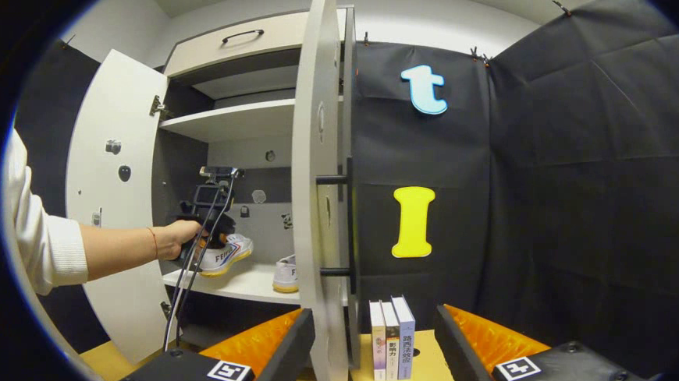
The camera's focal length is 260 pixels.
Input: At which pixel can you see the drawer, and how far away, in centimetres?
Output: (238, 45), 49 cm
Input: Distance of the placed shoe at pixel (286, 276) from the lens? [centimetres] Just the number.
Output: 51
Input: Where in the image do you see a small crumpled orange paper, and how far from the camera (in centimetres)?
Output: Small crumpled orange paper not visible.
